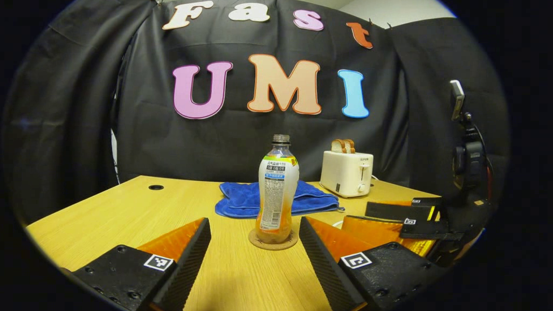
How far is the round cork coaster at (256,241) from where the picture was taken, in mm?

254 millimetres

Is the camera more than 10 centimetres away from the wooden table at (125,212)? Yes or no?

yes

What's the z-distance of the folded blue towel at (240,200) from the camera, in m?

0.39 metres

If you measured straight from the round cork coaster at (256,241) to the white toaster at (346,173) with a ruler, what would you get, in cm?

37 centimetres

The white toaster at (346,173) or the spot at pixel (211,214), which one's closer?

the spot at pixel (211,214)

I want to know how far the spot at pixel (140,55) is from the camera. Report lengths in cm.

46 centimetres

